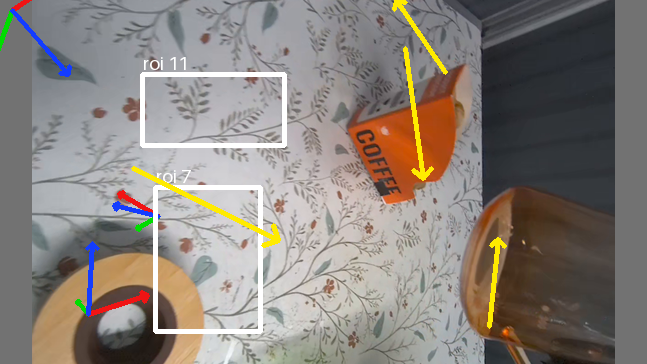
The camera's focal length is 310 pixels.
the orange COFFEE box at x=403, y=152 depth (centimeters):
34.9
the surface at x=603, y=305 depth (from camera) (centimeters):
19.1
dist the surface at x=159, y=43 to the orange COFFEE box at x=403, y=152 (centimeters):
24.9
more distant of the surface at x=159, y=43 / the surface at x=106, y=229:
surface at x=159, y=43
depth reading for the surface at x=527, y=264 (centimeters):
20.3
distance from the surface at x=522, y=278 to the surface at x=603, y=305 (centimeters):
3.9
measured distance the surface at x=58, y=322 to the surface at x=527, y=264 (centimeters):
28.0
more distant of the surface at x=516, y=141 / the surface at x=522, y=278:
surface at x=516, y=141
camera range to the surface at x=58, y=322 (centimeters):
15.1
